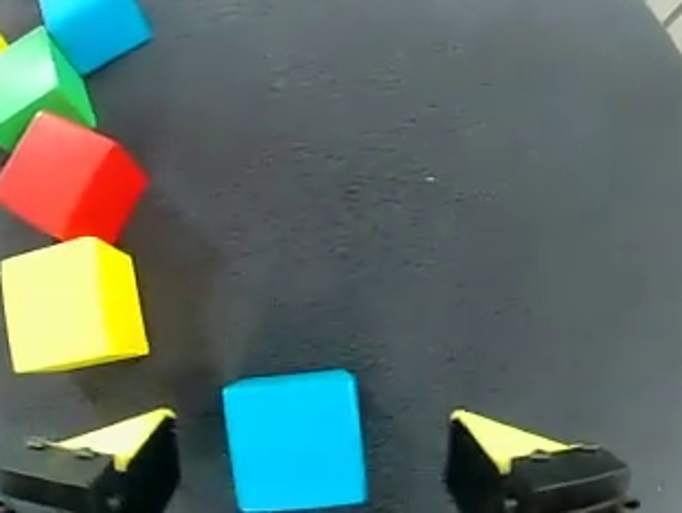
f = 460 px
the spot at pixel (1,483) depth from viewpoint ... 2.4 inches
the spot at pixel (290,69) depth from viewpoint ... 5.8 inches
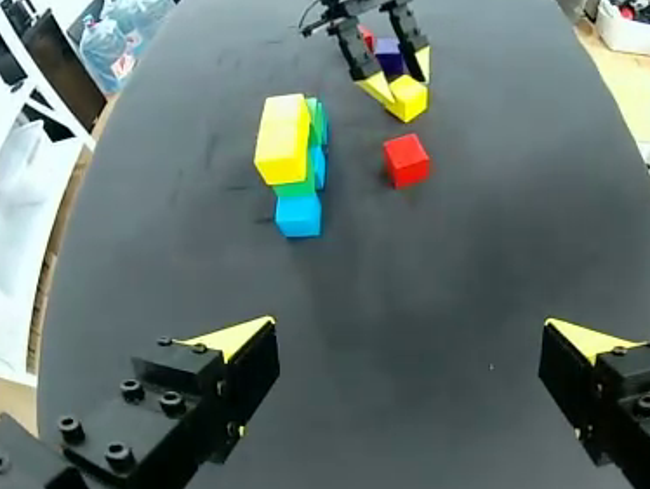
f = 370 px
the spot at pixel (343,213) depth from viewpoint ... 12.5 inches
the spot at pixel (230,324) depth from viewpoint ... 11.7 inches
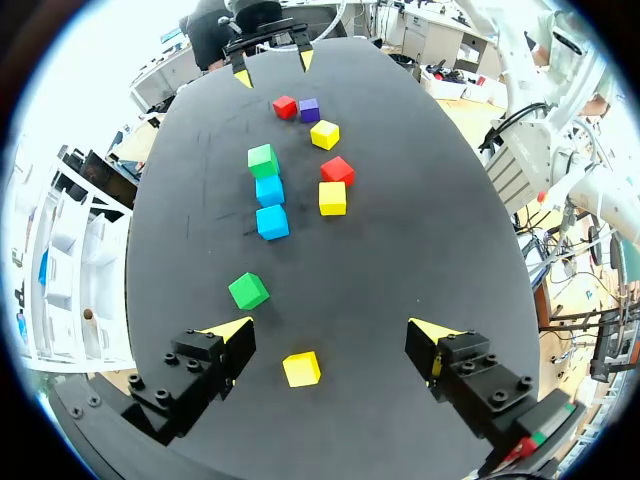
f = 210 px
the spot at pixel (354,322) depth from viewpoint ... 8.8 inches
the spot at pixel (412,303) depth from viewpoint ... 8.8 inches
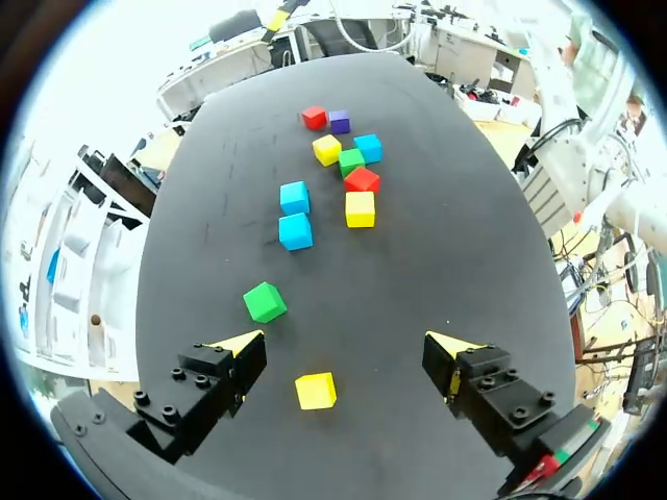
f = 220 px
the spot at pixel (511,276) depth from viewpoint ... 8.4 inches
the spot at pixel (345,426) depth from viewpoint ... 6.9 inches
